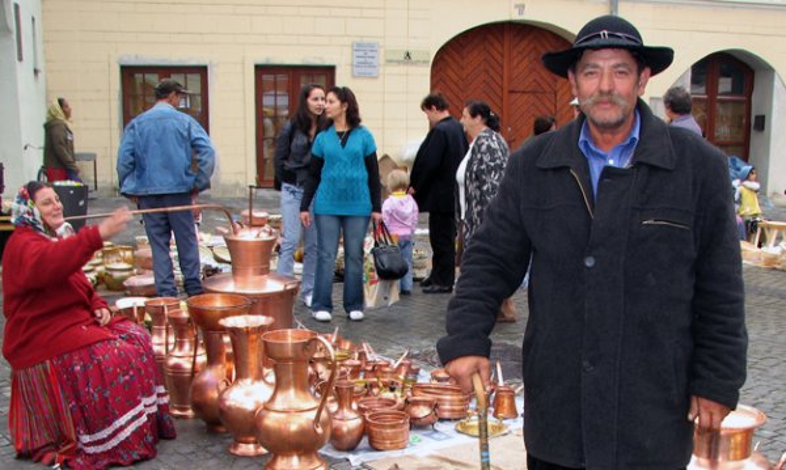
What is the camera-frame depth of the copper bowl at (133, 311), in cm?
551.6
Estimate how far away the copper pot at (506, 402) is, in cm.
488.3
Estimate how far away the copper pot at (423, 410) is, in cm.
474.2
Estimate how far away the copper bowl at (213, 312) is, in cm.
433.6
